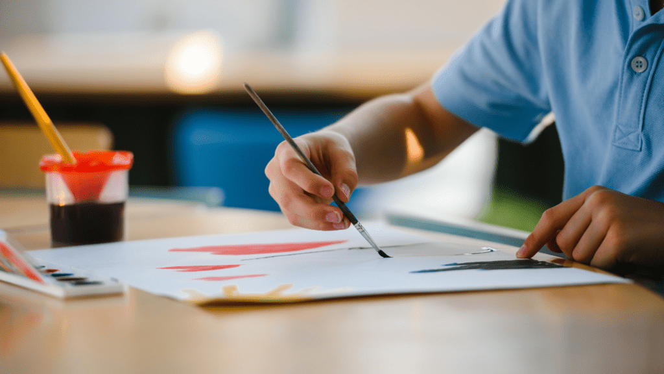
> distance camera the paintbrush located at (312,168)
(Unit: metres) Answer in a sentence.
From where the picture was taken, the paintbrush located at (312,168) is about 0.752 m away.
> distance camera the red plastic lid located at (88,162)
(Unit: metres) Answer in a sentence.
From where the picture was taken, the red plastic lid located at (88,162) is about 0.815 m away.
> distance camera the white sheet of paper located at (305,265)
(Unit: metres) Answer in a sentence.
From where the picture was taken, the white sheet of paper located at (305,265) is about 0.698 m away.
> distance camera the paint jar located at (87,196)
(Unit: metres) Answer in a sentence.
From where the picture was taken, the paint jar located at (87,196) is about 0.809 m away.
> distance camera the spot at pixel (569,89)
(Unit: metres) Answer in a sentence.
From where the picture was taken, the spot at pixel (569,89) is about 0.922 m away.
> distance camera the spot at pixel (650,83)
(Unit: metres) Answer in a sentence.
From where the picture was taken, the spot at pixel (650,83) is about 0.802 m away.
